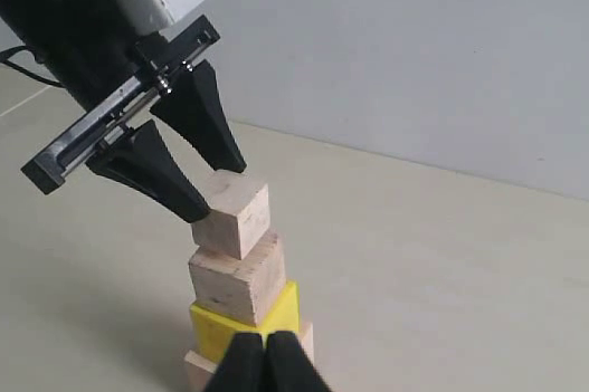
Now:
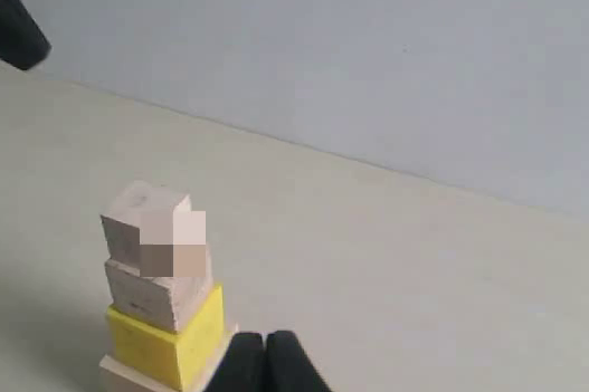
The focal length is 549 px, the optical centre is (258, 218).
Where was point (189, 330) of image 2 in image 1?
[267, 323]
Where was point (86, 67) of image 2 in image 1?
hidden
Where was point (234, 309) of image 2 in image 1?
[306, 310]
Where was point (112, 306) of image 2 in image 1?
[195, 303]
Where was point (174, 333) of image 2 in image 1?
[254, 326]
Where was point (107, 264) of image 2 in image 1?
[191, 262]
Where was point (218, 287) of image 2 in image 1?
[292, 285]
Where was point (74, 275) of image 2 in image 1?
[155, 279]
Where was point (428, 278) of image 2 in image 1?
[502, 278]
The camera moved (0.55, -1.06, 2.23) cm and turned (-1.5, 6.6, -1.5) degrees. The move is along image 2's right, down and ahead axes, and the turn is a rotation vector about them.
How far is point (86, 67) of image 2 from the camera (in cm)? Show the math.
Match in image 1: hidden, so can't triangulate
Depth ≈ 83.0 cm
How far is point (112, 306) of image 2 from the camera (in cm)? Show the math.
Match in image 1: (195, 303)
Lens distortion: small
Corrected for the turn = (195, 303) rotated by (1.5, -6.6, 1.5) degrees = (128, 287)
Parallax in y = 287 - 306 = -19 px
Pixels from centre = 287 - 218 = 69 px
Depth = (focal length * move down - pixels from centre * move ahead) / parallax = (549 * (-1.06) - 69 * 2.23) / (-19) = (-581.94 - 153.87) / (-19) = -735.81 / (-19) = 38.7 cm
